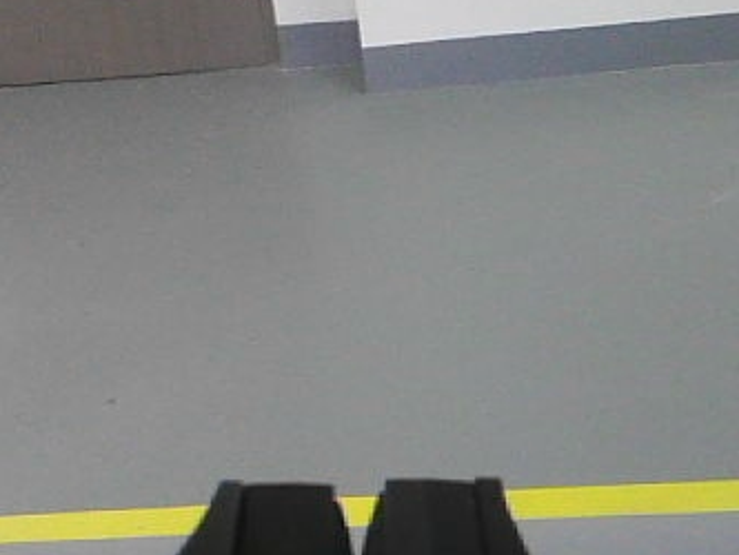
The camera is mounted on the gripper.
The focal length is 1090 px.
Let me know the depth of pixel (14,542). Use m. 1.42 m.
Check the photo: how much farther is pixel (689,5) than pixel (653,460), in m? 1.07 m.
How far into the scene is pixel (686,56), counting from the camera, in m? 2.53 m.
